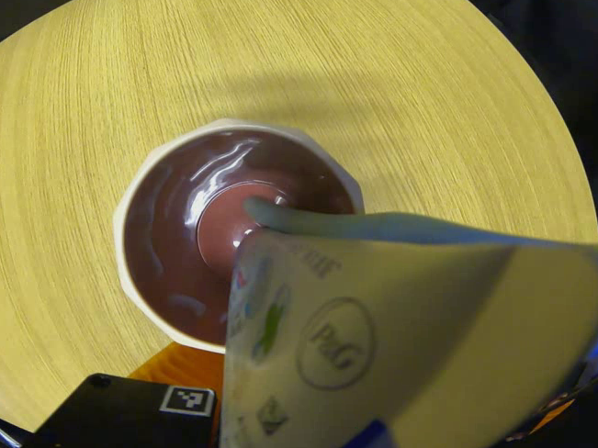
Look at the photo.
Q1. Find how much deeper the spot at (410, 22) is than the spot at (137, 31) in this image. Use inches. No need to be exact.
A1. around 2 in

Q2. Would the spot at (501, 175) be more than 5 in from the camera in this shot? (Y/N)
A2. Y

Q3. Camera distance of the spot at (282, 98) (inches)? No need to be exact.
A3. around 9 in

